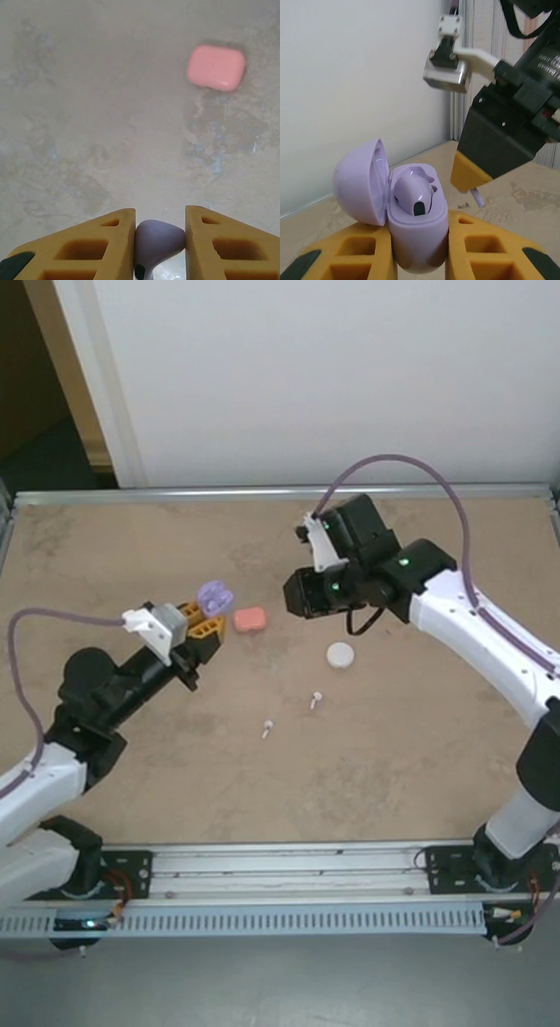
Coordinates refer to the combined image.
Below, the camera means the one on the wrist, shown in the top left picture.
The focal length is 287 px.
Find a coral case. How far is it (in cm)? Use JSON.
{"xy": [216, 67], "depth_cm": 29.9}
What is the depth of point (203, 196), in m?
0.302
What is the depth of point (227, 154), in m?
0.300
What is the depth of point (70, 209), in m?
0.365
